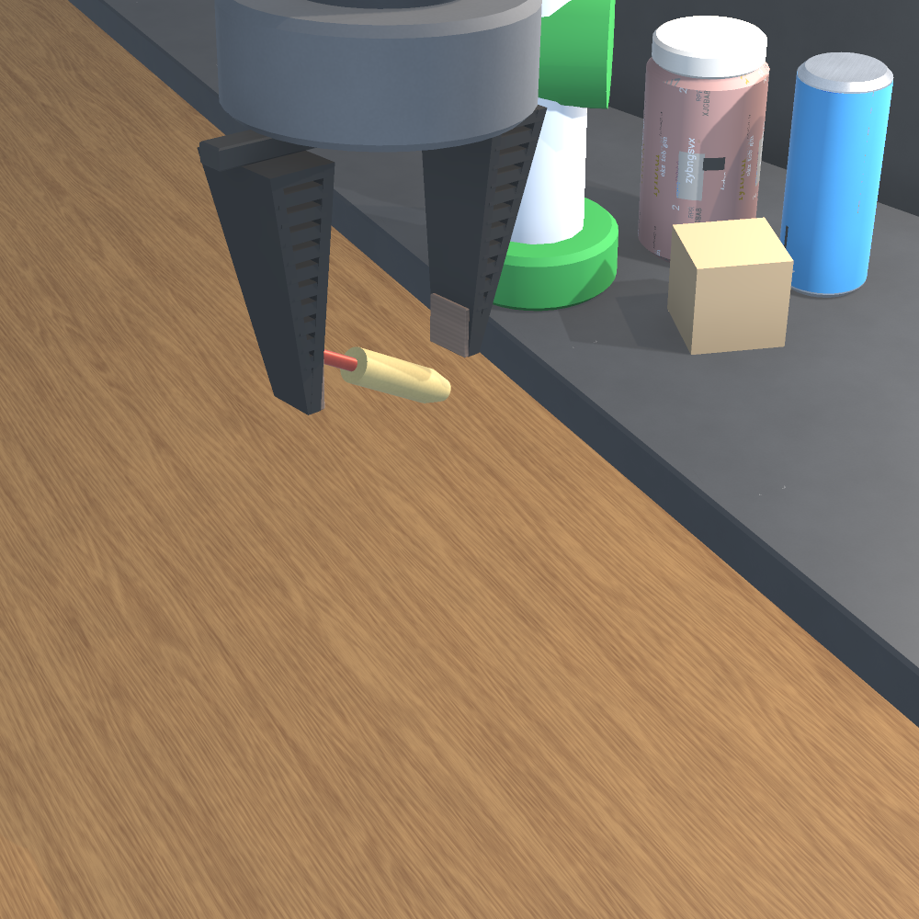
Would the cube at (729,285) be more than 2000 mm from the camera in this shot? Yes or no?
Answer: No.
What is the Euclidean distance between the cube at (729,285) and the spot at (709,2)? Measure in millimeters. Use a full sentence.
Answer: The distance separating the cube at (729,285) and the spot at (709,2) is roughly 298 mm.
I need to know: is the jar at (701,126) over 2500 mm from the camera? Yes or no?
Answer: No.
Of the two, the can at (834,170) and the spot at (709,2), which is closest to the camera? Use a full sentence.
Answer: In this photo, of the can at (834,170) and the spot at (709,2), the one closer to the camera is the can at (834,170).
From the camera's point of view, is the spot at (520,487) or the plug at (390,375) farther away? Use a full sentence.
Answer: Between the plug at (390,375) and the spot at (520,487), the more distant from the lens is the spot at (520,487).
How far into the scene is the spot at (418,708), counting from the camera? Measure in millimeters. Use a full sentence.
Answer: The camera is separated from the spot at (418,708) by 1635 mm.
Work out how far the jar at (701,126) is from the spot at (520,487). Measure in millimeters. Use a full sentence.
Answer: distance from the jar at (701,126) to the spot at (520,487) is roughly 969 mm
